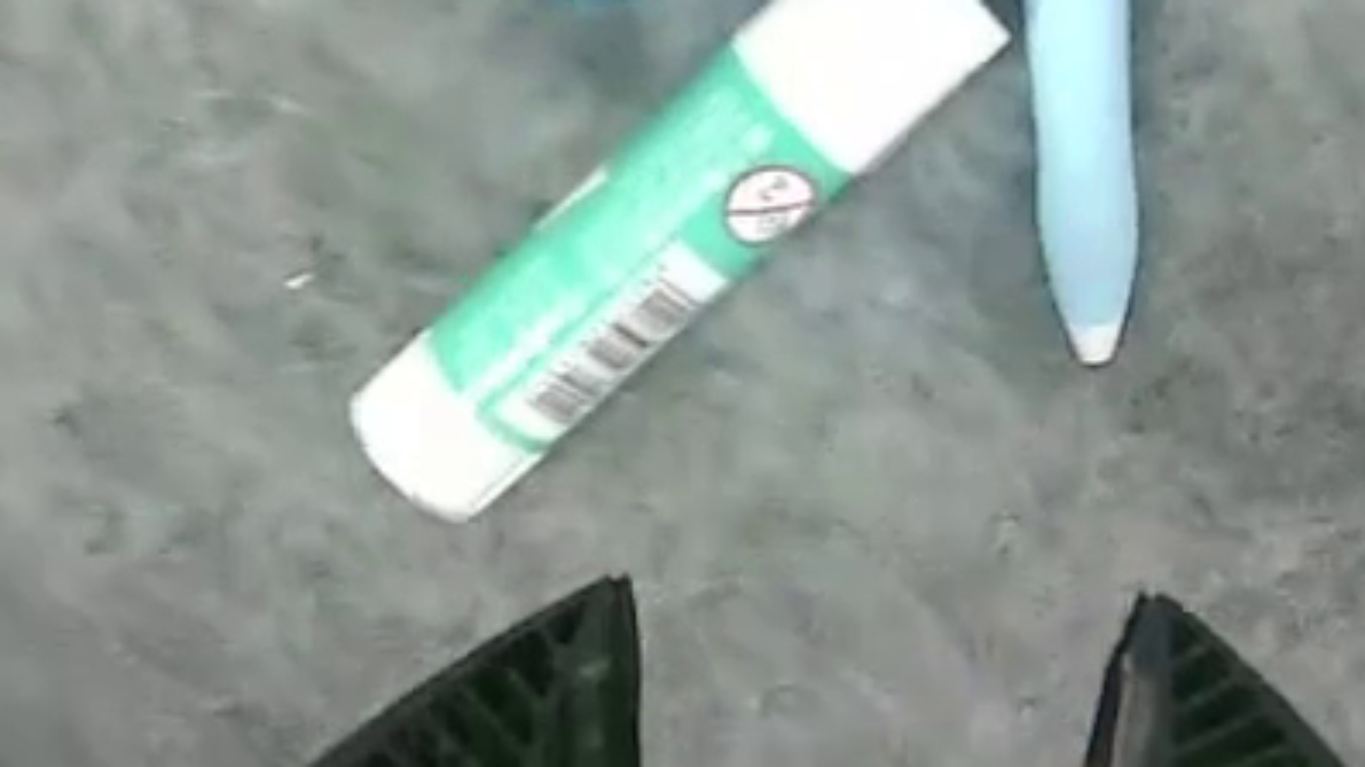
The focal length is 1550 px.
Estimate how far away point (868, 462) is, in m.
0.191
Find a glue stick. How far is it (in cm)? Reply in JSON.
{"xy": [875, 32], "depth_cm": 15.4}
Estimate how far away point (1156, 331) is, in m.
0.185
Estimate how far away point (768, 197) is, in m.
0.159
